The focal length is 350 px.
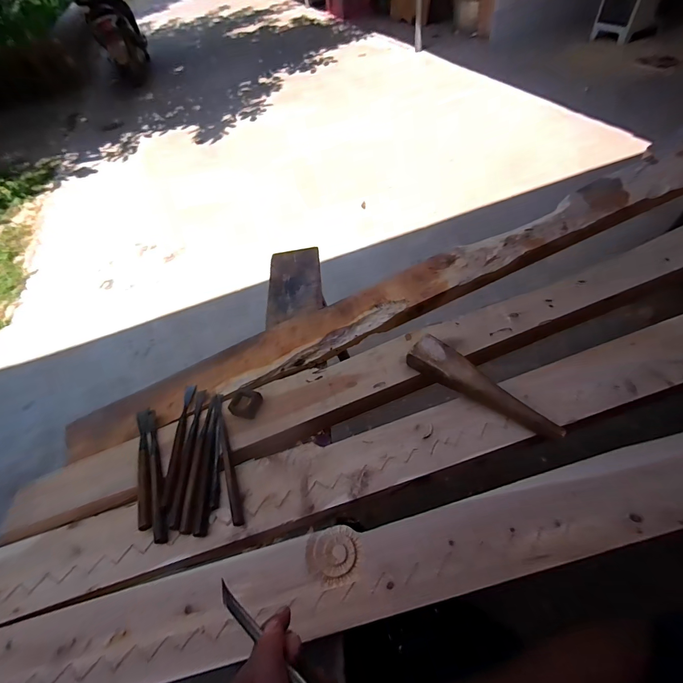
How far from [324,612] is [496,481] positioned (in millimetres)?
814

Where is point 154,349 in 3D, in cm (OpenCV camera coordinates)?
(-90.6, 3.8, 170.5)

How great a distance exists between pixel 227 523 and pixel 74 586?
24.2 cm

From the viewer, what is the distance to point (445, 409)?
2.078 feet

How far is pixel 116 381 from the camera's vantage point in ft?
5.344

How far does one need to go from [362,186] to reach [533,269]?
4.444 feet

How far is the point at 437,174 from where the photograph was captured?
2.309 meters

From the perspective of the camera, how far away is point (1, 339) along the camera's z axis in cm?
185.2

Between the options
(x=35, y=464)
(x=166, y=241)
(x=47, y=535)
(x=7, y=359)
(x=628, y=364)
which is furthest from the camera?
(x=166, y=241)

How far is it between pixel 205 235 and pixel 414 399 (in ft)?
5.979

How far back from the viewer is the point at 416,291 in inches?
32.15

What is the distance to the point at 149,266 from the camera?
85.49 inches

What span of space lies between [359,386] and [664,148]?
1.324m

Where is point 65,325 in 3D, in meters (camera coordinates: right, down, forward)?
(-1.478, -0.085, 1.879)

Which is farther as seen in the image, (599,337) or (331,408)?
(599,337)

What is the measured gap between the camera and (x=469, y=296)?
1.865 meters

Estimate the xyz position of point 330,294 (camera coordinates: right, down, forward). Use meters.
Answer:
(-0.053, -0.219, 1.625)

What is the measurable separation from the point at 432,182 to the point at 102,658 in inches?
97.89

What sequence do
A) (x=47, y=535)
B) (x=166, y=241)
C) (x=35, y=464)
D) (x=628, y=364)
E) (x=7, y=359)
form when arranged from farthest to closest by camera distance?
(x=166, y=241), (x=7, y=359), (x=35, y=464), (x=628, y=364), (x=47, y=535)

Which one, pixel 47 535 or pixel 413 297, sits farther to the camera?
pixel 413 297

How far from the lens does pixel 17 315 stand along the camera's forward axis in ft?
6.463

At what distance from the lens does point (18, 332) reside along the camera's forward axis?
187.0 centimetres

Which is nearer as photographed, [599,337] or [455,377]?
[455,377]
